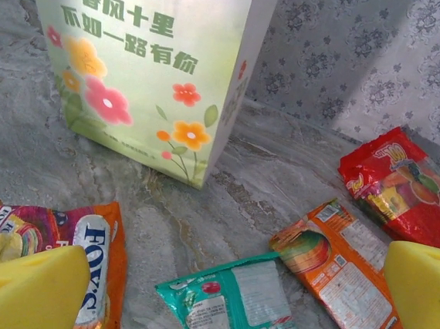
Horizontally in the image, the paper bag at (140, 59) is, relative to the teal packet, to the left.
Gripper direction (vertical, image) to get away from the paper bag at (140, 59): down.
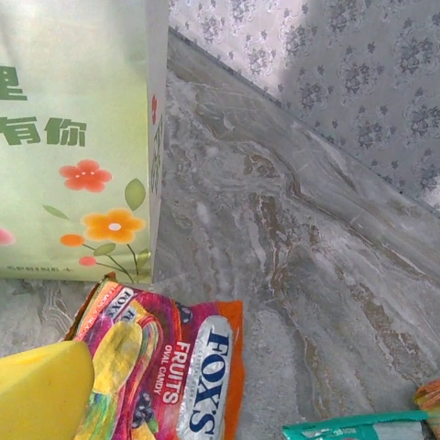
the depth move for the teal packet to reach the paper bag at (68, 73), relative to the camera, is closer
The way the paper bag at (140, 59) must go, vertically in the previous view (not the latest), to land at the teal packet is down.
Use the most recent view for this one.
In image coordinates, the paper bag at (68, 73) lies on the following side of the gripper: left.
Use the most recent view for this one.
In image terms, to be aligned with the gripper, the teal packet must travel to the left.
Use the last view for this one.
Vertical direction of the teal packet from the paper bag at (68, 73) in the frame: down
